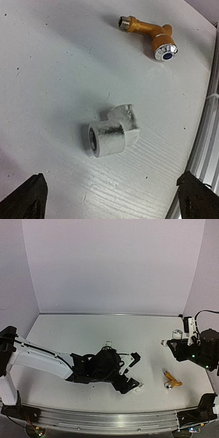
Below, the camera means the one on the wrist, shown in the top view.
**What's the left-right separation from the fingertips to the stubby white fitting @ (111, 133)? Use cm.**
0.4 cm to the left.

**How much farther forward along the gripper's axis is the stubby white fitting @ (111, 133) than the fingertips? Use cm.**
About 8.1 cm.

